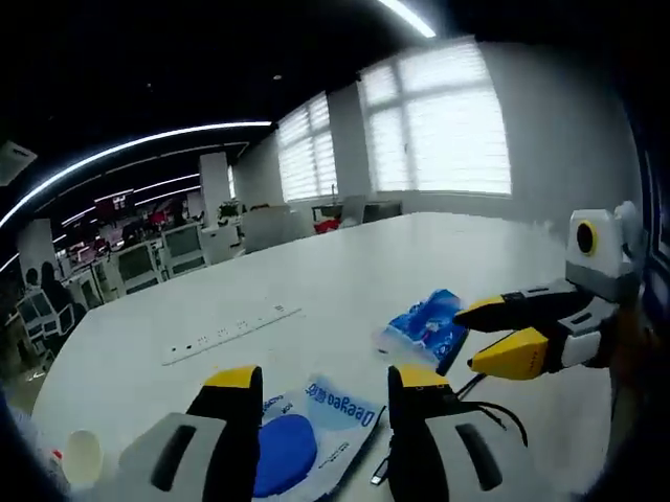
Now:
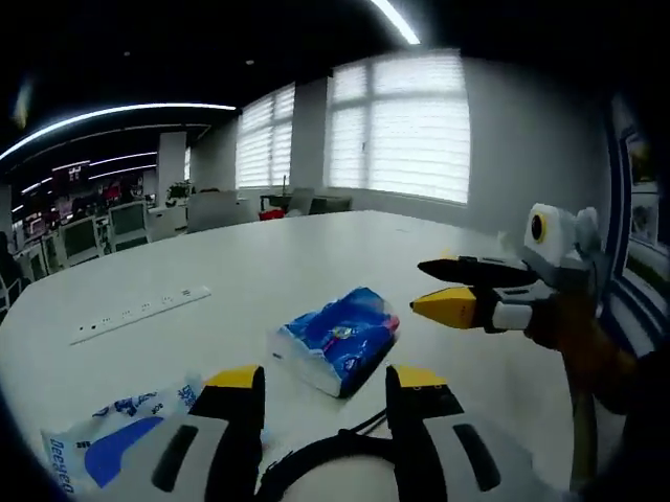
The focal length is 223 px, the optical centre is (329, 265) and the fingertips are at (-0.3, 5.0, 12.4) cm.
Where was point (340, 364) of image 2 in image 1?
[436, 350]
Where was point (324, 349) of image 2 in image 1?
[422, 340]
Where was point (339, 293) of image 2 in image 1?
[419, 296]
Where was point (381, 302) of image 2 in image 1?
[457, 300]
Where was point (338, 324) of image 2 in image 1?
[429, 321]
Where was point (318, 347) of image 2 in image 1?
[418, 339]
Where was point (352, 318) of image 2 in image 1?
[438, 315]
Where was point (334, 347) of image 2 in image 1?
[429, 338]
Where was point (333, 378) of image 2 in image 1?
[432, 361]
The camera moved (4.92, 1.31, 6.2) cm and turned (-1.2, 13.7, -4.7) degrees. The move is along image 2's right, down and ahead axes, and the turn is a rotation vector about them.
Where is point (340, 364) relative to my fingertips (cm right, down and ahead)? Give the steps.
Match in image 1: (436, 350)
Lens distortion: too large to triangulate
Depth by eye ≈ 18.5 cm
Right of the camera ≈ 1.0 cm
Down from the camera ≈ 8.8 cm
Offset = (right, down, depth) - fingertips = (1.0, 8.8, 18.5) - (-0.3, 5.0, 12.4) = (1.3, 3.8, 6.1) cm
Is that point where the fingertips would close? no
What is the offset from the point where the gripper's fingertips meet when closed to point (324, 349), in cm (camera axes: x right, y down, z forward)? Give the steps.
Match in image 1: (422, 340)
Lens distortion: too large to triangulate
Depth by eye ≈ 19.4 cm
Right of the camera ≈ -0.5 cm
Down from the camera ≈ 7.7 cm
Offset = (right, down, depth) - fingertips = (-0.5, 7.7, 19.4) - (-0.3, 5.0, 12.4) = (-0.2, 2.7, 7.0) cm
Is that point where the fingertips would close? no
